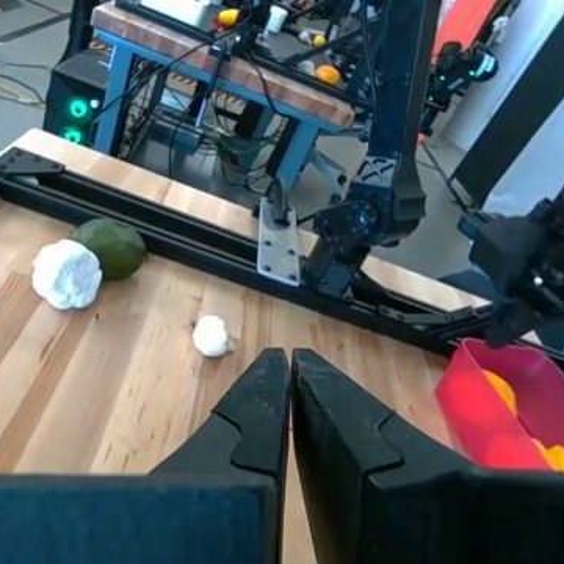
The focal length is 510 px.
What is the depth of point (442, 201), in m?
3.828
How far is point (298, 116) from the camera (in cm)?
150.5
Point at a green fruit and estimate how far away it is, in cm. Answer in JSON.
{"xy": [105, 235], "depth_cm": 46.2}
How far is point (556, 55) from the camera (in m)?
3.361
